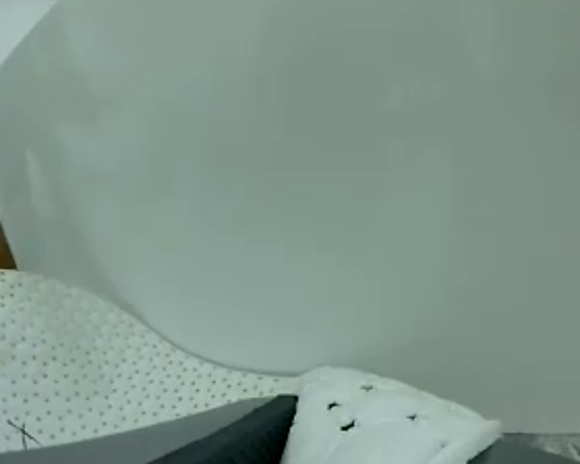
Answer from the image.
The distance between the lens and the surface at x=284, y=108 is 234 mm.
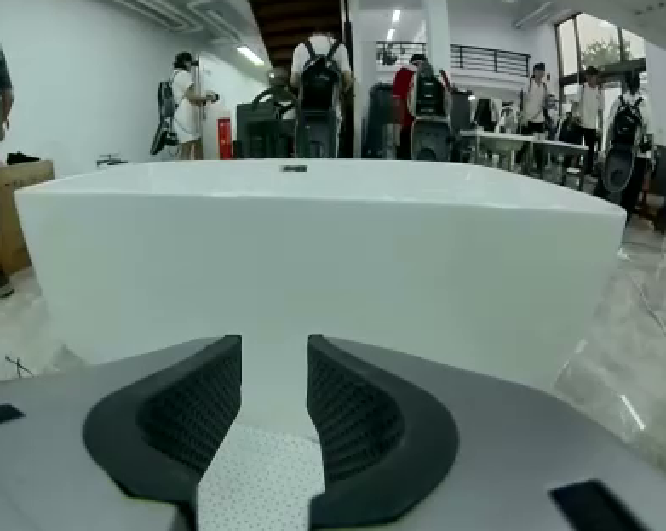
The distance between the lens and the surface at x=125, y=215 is 331 mm.
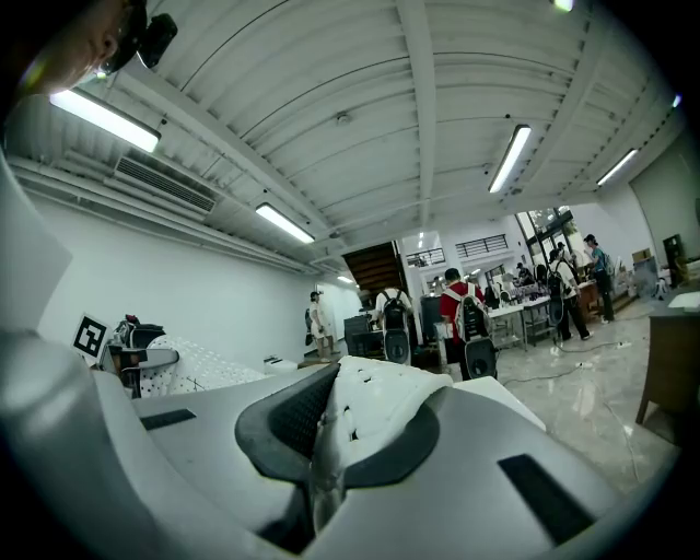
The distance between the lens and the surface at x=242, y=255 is 2550 mm.
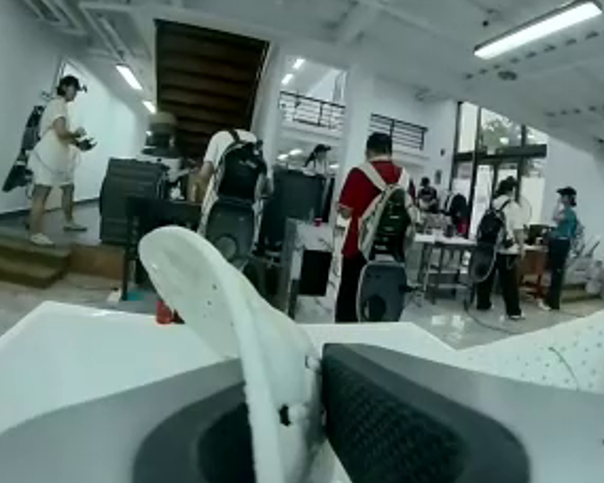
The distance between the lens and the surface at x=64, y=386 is 679 mm.
